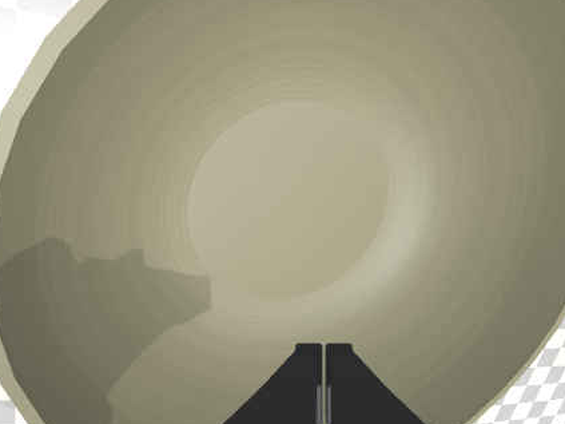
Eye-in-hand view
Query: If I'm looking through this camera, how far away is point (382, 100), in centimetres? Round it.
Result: 17 cm.
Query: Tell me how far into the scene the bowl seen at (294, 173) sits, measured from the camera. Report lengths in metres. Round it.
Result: 0.17 m.
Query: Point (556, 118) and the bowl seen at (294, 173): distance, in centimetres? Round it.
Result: 8 cm.
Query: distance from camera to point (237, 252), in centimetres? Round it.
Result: 18 cm.
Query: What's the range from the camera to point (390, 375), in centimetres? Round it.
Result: 19 cm.
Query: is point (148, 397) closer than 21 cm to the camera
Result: Yep.
